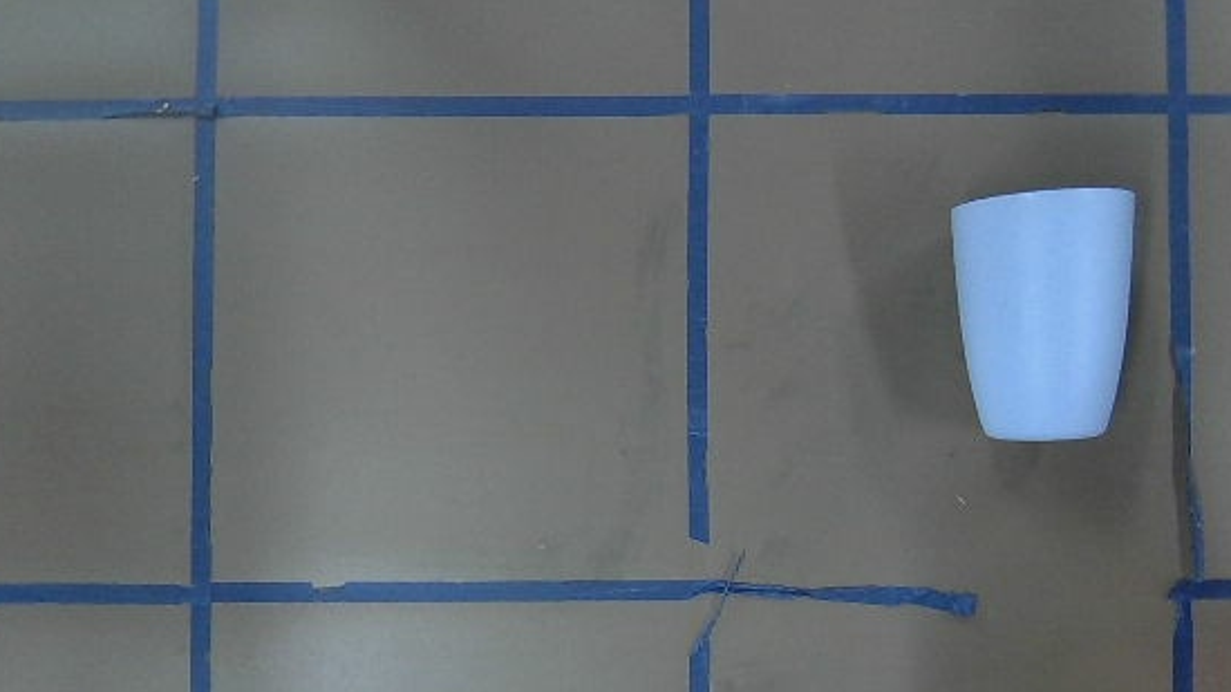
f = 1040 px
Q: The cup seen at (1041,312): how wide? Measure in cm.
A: 7.3cm wide.
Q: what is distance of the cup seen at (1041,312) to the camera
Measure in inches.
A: The camera is 17.7in from the cup seen at (1041,312).
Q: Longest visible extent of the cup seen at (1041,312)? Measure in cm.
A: 10.9cm end to end.
